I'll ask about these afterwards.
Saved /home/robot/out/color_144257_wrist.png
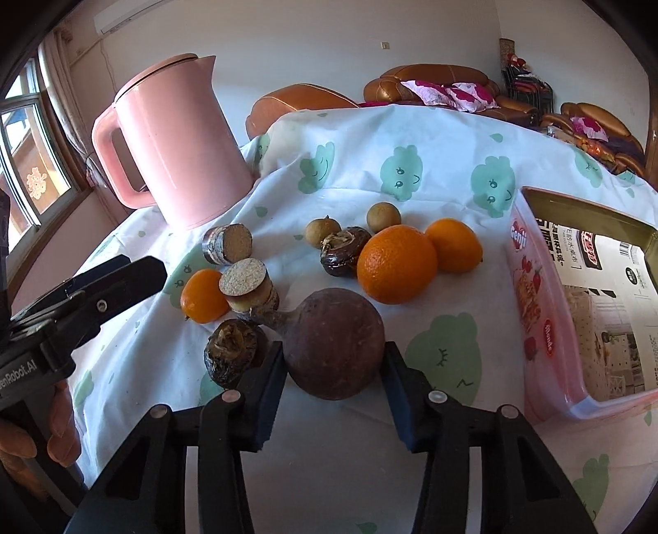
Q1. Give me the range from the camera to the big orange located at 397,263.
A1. Around 12.2 cm.

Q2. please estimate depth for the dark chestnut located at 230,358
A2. Around 12.2 cm.

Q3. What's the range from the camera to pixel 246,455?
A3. Around 10.2 cm.

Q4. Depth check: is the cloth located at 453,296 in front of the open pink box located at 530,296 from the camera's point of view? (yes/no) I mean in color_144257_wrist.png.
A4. No.

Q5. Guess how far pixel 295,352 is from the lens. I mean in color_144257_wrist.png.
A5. Around 9.7 cm.

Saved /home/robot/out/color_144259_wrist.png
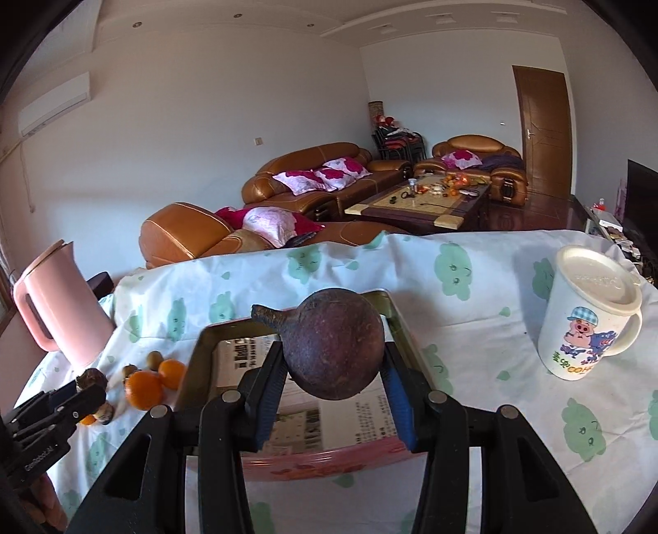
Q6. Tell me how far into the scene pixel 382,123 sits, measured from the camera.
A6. Around 350.0 cm.

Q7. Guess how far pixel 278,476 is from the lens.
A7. Around 13.4 cm.

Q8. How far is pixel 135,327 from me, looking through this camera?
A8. Around 32.3 cm.

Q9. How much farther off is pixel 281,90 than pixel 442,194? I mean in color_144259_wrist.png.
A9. Around 78.6 cm.

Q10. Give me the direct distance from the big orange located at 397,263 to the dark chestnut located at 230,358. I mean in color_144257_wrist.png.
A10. Around 9.9 cm.

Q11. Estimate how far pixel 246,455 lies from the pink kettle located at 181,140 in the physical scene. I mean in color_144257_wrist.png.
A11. Around 29.7 cm.

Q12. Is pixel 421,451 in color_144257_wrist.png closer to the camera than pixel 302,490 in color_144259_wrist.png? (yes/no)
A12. Yes.

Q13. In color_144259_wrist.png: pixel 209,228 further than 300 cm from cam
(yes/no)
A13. No.

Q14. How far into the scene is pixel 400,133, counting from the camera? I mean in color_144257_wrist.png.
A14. Around 22.7 cm.

